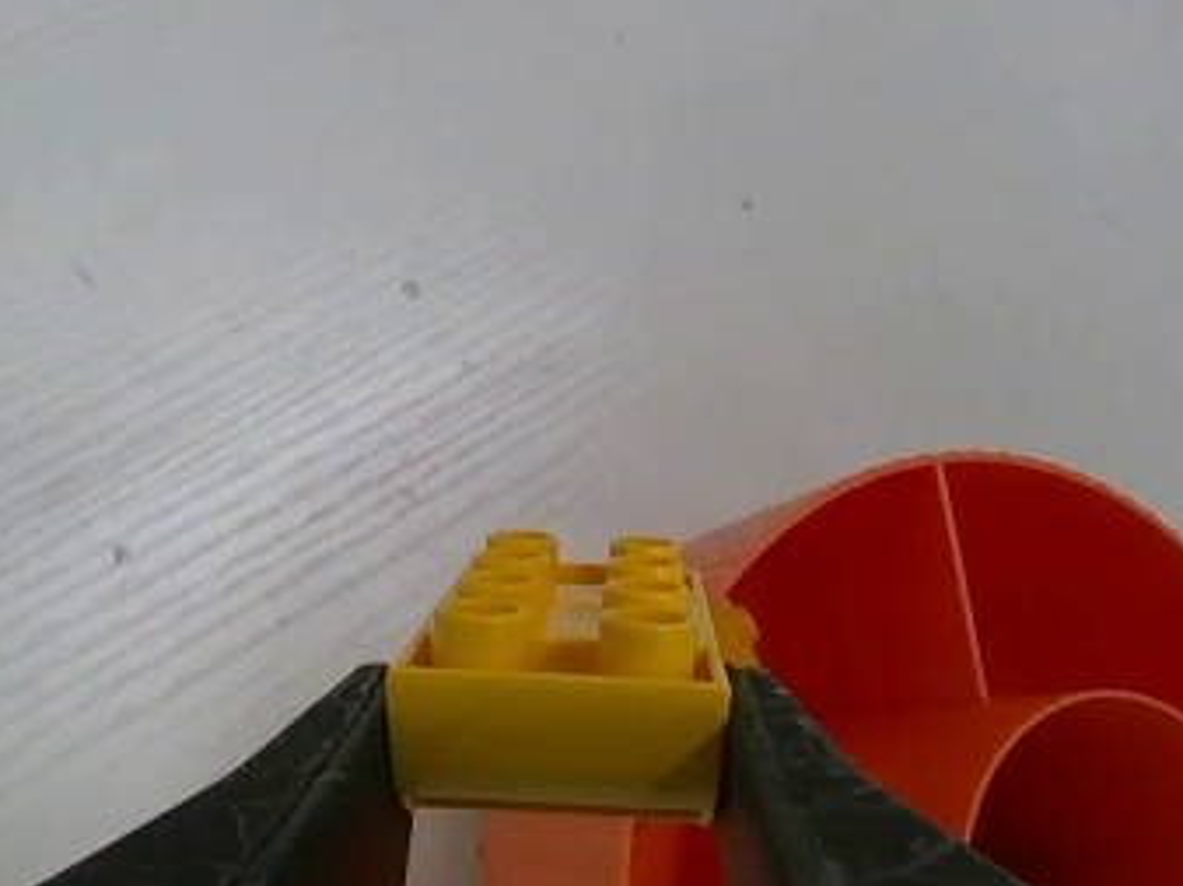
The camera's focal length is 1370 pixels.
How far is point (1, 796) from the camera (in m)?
0.26
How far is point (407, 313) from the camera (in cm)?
30.4
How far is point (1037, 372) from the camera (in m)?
0.37
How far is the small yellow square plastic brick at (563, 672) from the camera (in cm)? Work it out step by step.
Real span ≈ 3.1 cm
Endpoints: (397, 664), (726, 681)
Apparent span = √((726 - 397)² + (681 - 664)²) = 329 px
Distance from the camera = focal length × real span / apparent span = 1370 × 3.1 / 329 = 12.9 cm
